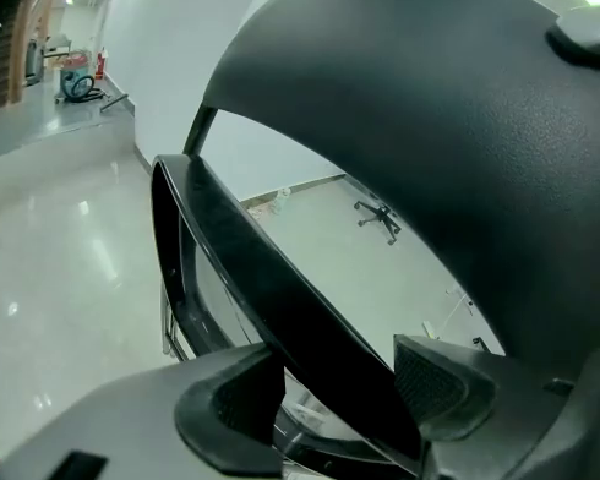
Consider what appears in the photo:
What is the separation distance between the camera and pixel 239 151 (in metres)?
0.899

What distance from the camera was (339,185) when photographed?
239.3 centimetres

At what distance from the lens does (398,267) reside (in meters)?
1.541

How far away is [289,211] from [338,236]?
451 millimetres

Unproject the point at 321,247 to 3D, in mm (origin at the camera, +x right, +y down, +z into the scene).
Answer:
(152, 57, 1324)

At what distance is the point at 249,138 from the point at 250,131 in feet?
0.132

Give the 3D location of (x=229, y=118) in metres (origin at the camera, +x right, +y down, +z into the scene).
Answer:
(-0.314, -0.512, 0.713)

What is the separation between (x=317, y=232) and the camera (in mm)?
1439

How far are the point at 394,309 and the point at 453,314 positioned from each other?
2.932 feet

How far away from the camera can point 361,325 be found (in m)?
0.959

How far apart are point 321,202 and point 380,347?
1378 millimetres

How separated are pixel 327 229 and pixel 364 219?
62.9 cm

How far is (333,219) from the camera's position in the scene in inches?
65.95

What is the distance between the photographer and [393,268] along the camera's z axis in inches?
59.16

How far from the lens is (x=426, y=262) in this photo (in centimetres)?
188.5

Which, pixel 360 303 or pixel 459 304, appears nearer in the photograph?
pixel 360 303

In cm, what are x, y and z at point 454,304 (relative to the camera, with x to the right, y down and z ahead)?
(164.5, 70.0, 149.4)

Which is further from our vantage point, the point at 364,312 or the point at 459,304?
the point at 459,304

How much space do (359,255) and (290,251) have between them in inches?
23.53

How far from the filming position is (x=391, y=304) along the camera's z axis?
1165 millimetres
